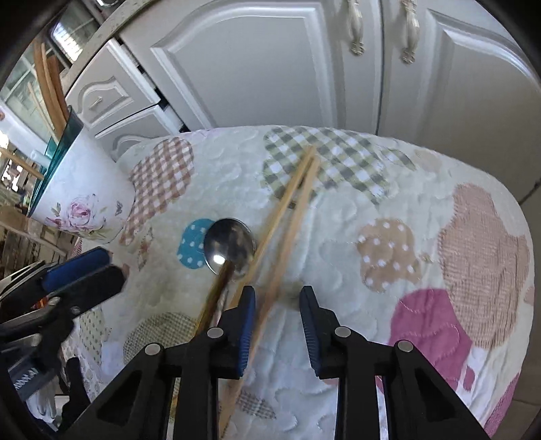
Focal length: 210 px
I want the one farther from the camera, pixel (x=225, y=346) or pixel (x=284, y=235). Pixel (x=284, y=235), by depth.
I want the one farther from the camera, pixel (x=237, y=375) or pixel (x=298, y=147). Pixel (x=298, y=147), by depth.
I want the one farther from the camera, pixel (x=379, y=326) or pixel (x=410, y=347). Pixel (x=379, y=326), by depth.
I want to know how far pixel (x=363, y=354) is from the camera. Depth: 0.064 meters.
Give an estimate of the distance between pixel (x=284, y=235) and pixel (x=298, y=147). My estimate is 0.081 meters.
